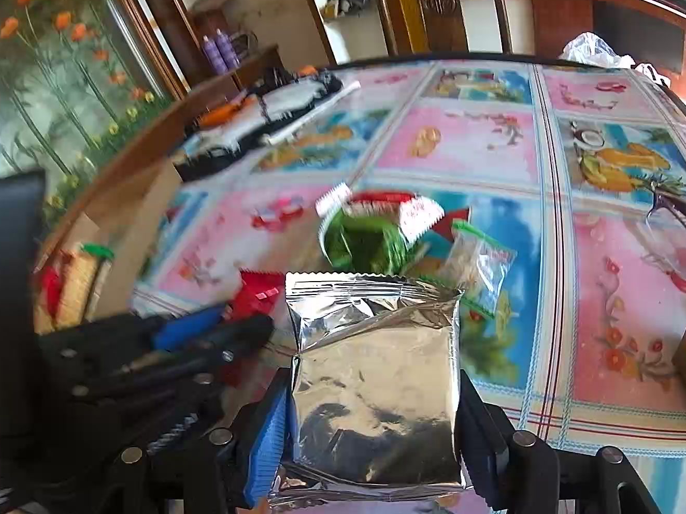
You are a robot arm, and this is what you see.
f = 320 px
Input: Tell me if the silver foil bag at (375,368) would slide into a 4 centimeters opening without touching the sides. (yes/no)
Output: No.
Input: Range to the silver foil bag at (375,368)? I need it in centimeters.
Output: 10 centimeters.
